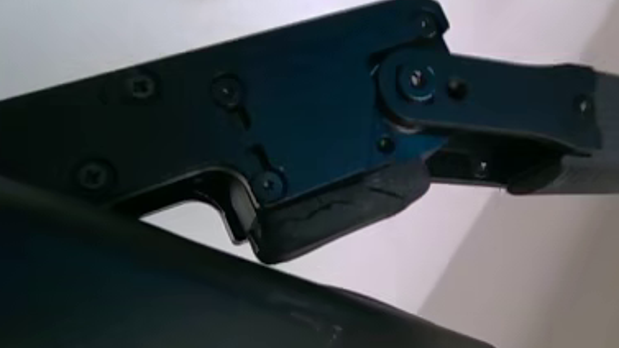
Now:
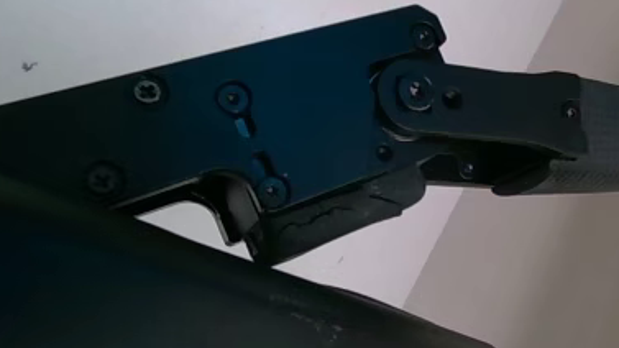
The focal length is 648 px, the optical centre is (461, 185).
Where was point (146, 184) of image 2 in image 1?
on the gripper
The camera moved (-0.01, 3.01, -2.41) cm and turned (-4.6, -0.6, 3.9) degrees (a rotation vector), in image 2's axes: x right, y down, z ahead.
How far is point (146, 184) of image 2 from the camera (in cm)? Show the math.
In image 1: it moves with the camera, so can't triangulate
Depth by eye: about 7.3 cm
